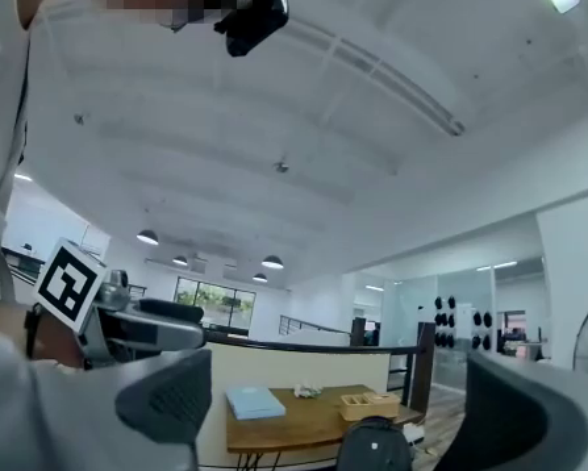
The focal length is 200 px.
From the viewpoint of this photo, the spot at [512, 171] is 109 cm away.
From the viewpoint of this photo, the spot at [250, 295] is 671 cm away.
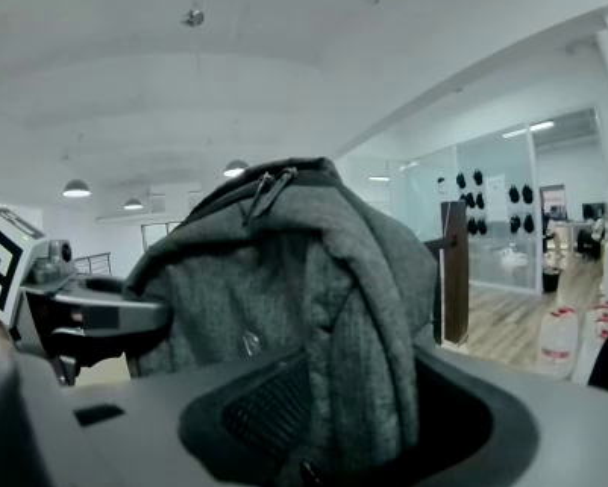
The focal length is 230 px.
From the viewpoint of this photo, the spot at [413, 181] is 408 cm away.
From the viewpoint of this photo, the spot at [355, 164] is 404 cm away.
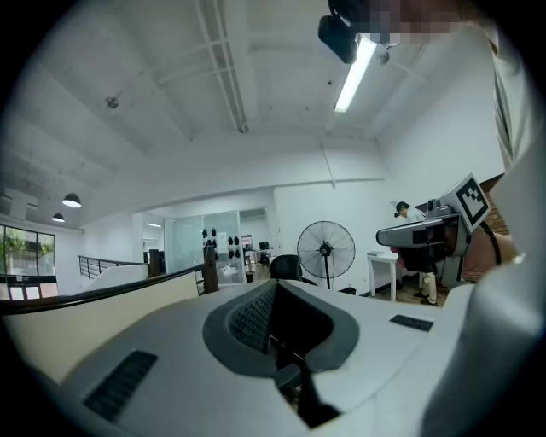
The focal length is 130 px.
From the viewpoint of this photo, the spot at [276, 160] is 219 cm away.
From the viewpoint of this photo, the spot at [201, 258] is 381 cm away.
